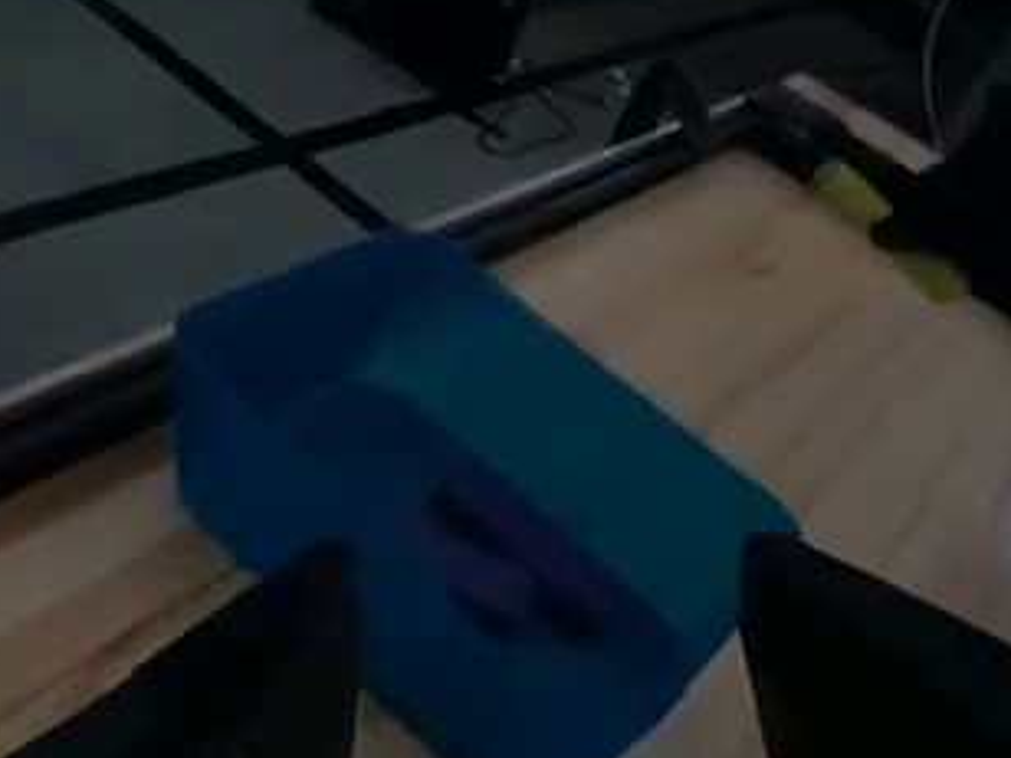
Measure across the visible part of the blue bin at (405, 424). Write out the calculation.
Physical size: about 18.8 cm
Opposite edges: (256, 282), (676, 697)
Size in the image = sqrt((676 - 256)^2 + (697 - 282)^2) = 590 px
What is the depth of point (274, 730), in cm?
7.2
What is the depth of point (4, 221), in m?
1.746
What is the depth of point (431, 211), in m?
2.147
